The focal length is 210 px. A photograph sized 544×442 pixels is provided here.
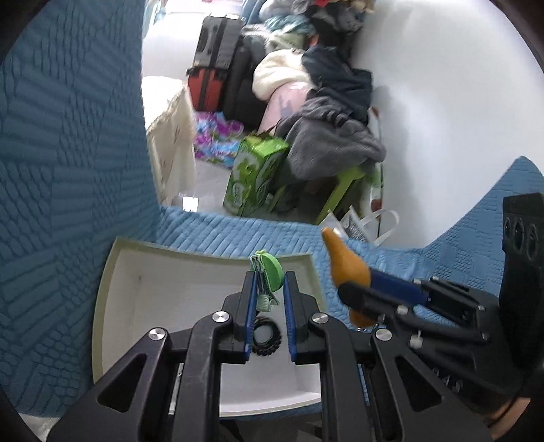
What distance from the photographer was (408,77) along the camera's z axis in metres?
0.622

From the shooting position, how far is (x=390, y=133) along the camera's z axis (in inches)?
30.87

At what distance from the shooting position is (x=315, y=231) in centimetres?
43.6

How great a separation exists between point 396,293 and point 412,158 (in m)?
0.792

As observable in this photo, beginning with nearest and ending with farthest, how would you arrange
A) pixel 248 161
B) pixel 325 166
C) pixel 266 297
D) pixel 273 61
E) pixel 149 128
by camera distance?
pixel 266 297, pixel 149 128, pixel 325 166, pixel 248 161, pixel 273 61

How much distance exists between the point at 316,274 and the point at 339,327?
0.174 meters

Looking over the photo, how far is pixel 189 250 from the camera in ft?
1.086

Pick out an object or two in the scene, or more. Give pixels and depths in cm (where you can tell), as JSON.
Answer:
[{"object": "black coiled hair tie", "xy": [266, 336]}, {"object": "shallow white tray", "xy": [163, 299], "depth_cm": 26.2}, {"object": "gourd", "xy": [346, 262], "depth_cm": 14.0}, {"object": "green hair clip", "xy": [268, 271], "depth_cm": 11.9}]

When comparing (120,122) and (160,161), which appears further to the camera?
(160,161)

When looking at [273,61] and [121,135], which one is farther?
[273,61]

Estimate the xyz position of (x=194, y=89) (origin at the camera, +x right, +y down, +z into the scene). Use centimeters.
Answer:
(-51.1, -91.9, 115.0)

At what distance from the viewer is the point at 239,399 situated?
204 mm

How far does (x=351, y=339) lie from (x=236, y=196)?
32.18 inches

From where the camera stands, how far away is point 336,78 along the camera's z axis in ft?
2.419

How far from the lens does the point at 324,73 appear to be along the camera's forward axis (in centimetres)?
73.4

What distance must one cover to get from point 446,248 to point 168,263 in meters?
0.678

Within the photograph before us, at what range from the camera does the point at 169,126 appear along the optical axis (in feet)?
1.404

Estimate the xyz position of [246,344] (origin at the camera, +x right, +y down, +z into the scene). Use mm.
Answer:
(-9, 45, 69)
